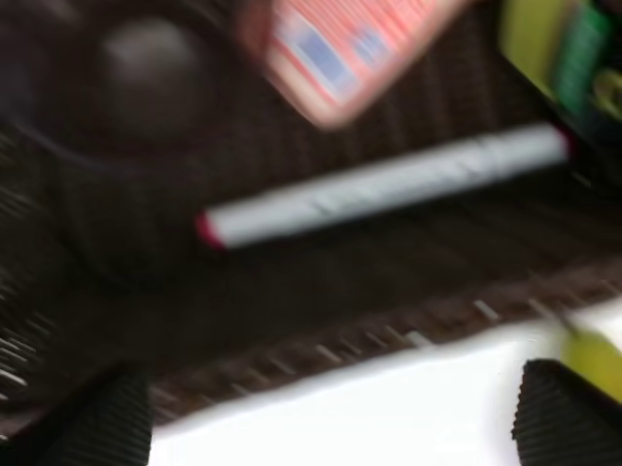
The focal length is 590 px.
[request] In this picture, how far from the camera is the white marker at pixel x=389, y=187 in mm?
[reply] 250
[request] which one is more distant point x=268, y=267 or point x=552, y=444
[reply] point x=268, y=267
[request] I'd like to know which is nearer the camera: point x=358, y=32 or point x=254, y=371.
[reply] point x=254, y=371
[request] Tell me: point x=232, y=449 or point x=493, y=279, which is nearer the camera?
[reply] point x=493, y=279
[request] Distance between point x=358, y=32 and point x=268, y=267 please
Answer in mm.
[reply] 95
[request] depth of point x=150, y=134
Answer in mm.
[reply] 239
